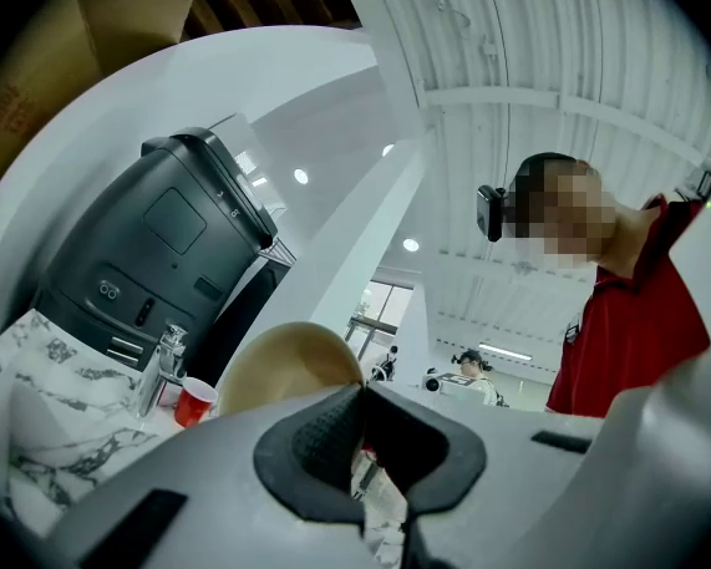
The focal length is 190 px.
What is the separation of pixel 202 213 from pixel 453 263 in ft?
9.015

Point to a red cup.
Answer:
[194,401]

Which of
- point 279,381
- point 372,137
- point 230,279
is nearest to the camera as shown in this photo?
point 279,381

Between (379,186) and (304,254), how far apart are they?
0.527 m

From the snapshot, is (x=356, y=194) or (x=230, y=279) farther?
(x=356, y=194)

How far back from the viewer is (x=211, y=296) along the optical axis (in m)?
0.540

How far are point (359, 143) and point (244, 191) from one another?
86.50 inches

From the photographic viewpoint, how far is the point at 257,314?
0.799 metres

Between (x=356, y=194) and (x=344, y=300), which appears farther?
(x=356, y=194)

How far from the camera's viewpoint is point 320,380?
127 millimetres

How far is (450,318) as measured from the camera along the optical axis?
12.455 ft

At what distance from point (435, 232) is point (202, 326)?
2352 millimetres

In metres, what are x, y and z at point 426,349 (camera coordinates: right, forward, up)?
(2.092, 5.160, -1.908)

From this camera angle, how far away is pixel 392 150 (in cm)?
122.4

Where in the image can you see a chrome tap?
(161, 362)

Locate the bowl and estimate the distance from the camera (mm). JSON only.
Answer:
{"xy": [285, 360], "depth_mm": 130}

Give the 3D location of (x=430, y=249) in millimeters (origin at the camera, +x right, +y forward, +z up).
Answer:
(991, 2383, 469)

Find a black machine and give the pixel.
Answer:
(158, 249)

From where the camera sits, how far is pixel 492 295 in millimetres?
2612

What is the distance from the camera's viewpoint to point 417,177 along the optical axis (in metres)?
1.132

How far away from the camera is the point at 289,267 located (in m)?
0.933
